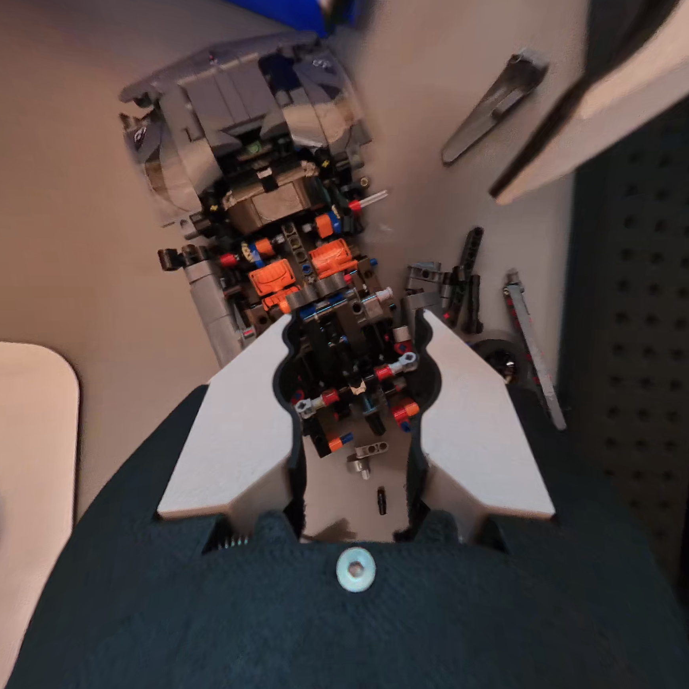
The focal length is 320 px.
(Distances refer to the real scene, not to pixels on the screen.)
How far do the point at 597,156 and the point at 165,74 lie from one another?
270 millimetres

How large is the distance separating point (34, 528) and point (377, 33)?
1.279 feet

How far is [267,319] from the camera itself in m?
0.184

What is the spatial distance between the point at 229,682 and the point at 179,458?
0.140 feet

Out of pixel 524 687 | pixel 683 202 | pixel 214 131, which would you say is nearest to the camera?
pixel 524 687

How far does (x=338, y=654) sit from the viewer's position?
4.1 cm

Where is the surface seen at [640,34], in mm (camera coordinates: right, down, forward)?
(56, -59, 59)

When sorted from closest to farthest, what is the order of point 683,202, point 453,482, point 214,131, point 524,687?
point 524,687, point 453,482, point 214,131, point 683,202

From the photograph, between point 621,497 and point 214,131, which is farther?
point 621,497

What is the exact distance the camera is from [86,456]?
0.214 m

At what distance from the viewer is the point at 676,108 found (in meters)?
0.204

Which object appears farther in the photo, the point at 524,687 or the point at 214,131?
the point at 214,131

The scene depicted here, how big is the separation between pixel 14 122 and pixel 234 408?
0.843 feet

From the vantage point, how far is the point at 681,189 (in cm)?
20.7

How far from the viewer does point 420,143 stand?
218 millimetres

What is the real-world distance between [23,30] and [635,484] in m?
0.487

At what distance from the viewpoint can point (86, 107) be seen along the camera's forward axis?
0.206m

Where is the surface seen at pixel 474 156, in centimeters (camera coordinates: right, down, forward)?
(9.1, -13.1, 22.0)

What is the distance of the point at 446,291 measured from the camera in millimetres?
205

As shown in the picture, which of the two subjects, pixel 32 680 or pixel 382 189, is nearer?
pixel 32 680

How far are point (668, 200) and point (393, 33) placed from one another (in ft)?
0.710

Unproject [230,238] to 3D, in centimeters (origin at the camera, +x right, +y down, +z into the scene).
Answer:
(-6.3, -5.9, 18.1)

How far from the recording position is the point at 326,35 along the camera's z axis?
20.9 centimetres
